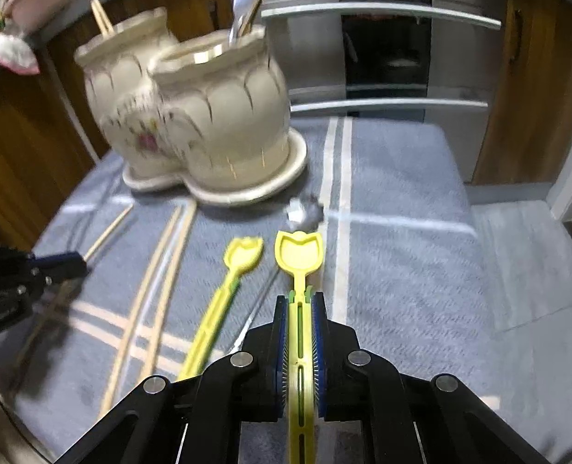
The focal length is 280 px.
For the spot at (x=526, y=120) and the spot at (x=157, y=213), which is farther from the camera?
Between the spot at (x=526, y=120) and the spot at (x=157, y=213), the one lying at greater depth is the spot at (x=526, y=120).
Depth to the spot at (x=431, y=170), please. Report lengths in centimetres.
In camera coordinates, the spot at (x=431, y=170) has a depth of 21.0 centimeters.
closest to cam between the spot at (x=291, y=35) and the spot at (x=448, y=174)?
Checking the spot at (x=291, y=35) against the spot at (x=448, y=174), the one with less depth is the spot at (x=448, y=174).
